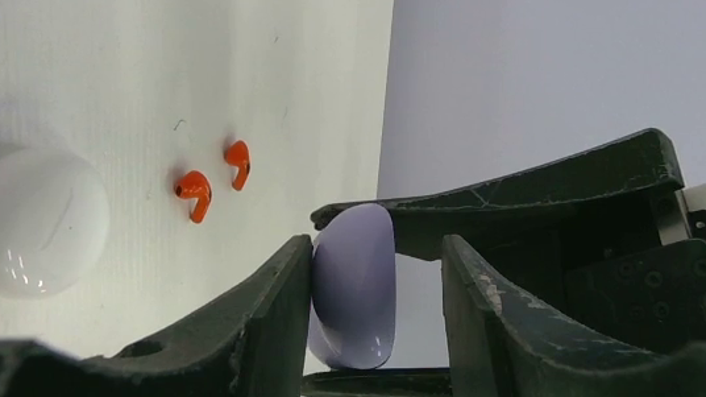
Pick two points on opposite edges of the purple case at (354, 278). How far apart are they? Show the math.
True span ≈ 4.7 cm
Endpoints: (350, 367), (358, 206)
Apparent span = √((358 − 350)² + (367 − 206)²) = 161 px
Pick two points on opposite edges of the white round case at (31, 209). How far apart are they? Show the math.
True span ≈ 4.6 cm
Endpoints: (31, 149), (31, 297)
Apparent span = 297 − 149 = 148 px
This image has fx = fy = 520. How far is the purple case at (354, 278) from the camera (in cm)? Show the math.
Depth = focal length × true span ÷ apparent span = 520 × 4.7 ÷ 161 = 15.2 cm
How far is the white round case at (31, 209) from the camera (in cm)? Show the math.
Depth = focal length × true span ÷ apparent span = 520 × 4.6 ÷ 148 = 16.2 cm
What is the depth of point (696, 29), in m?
0.693
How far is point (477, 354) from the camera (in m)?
0.094
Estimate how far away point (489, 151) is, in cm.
77.9
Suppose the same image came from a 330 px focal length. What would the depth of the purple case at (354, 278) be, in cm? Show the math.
Depth = focal length × true span ÷ apparent span = 330 × 4.7 ÷ 161 = 9.6 cm
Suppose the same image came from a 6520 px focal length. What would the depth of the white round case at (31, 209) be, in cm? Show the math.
Depth = focal length × true span ÷ apparent span = 6520 × 4.6 ÷ 148 = 202.6 cm
